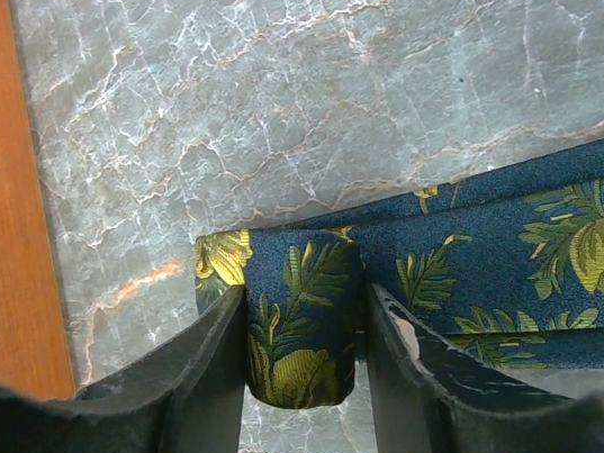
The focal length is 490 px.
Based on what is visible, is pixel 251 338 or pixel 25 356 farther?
pixel 25 356

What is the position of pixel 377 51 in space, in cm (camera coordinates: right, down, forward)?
(2.3, -5.2, 14.5)

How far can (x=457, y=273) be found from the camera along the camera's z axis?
0.13 metres

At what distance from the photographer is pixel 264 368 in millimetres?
123

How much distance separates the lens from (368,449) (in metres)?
0.16

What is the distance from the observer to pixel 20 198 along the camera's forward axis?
0.26 metres

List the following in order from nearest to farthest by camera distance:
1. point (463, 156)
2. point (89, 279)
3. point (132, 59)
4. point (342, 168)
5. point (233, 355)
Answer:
point (233, 355) → point (463, 156) → point (342, 168) → point (132, 59) → point (89, 279)

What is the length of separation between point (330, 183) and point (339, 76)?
1.33 inches

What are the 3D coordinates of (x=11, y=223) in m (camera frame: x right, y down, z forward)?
(-0.149, -0.002, 0.253)

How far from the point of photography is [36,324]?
258 mm

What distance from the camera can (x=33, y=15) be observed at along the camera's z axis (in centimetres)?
25.2

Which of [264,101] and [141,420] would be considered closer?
[141,420]

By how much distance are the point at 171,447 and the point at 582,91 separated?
117 mm

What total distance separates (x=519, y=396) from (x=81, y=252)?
233mm

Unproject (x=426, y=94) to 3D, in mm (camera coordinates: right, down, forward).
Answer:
(36, -37, 138)

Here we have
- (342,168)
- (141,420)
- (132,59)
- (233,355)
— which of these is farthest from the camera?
(132,59)

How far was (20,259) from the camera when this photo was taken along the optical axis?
0.26 m

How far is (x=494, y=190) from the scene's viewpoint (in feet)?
0.42

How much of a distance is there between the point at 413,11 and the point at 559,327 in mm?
93

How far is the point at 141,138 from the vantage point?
21.3 cm

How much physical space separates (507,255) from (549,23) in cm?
5.8

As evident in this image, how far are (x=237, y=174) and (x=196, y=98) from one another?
0.118ft

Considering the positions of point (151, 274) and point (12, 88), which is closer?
point (151, 274)
